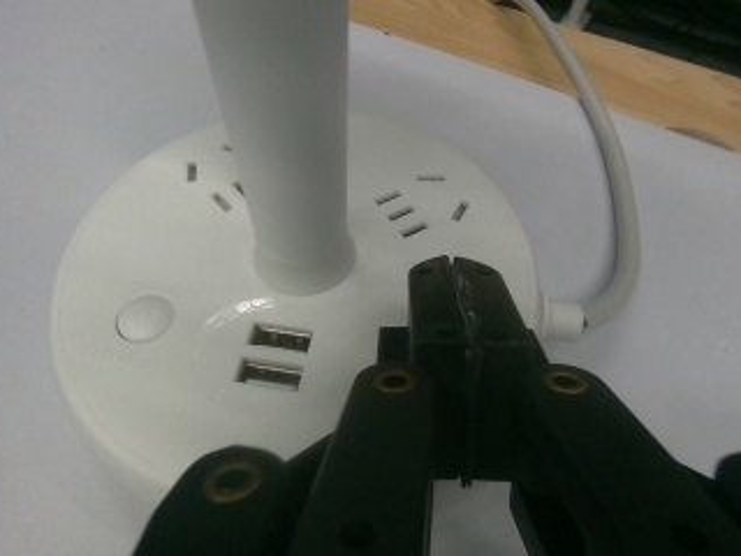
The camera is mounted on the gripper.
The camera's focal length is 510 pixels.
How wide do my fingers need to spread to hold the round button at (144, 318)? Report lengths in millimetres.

It measures about 12 millimetres.

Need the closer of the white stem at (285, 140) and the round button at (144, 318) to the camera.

That would be the white stem.

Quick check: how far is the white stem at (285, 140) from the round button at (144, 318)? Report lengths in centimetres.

5.6 centimetres or so.

